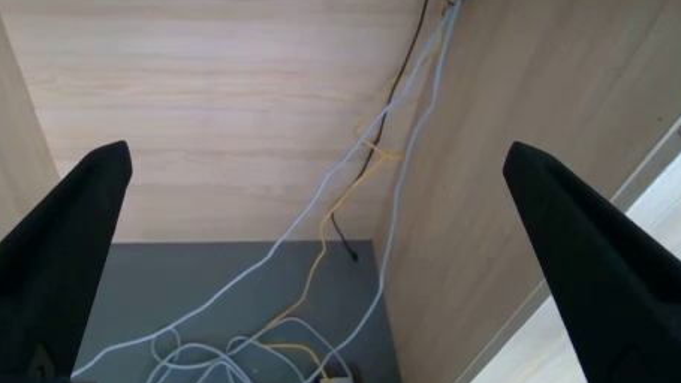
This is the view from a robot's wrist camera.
Say the depth of the spot at pixel x=327, y=198. [cm] Spell it out.
=> One hundred sixteen centimetres
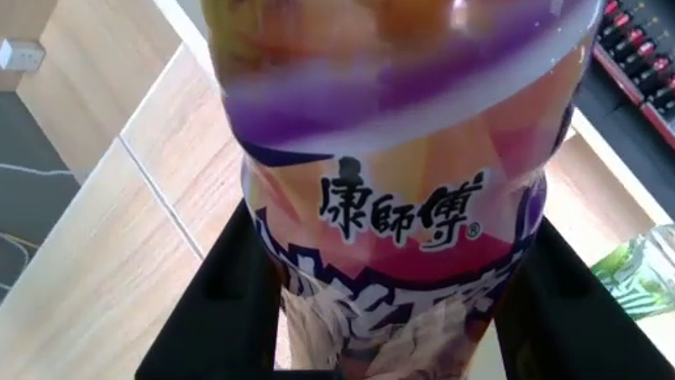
Say the depth of the spot at pixel x=608, y=223. [cm] Spell it out.
=> Sixty-seven centimetres
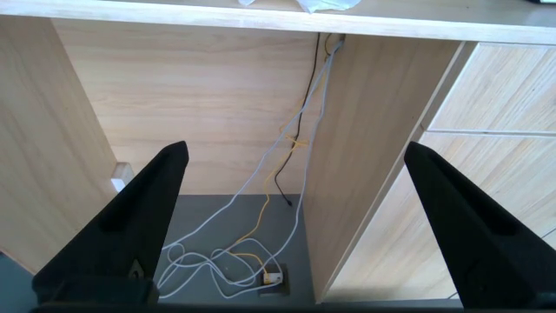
Say the depth of the spot at pixel x=182, y=296. [cm] Spell it out.
=> One hundred two centimetres
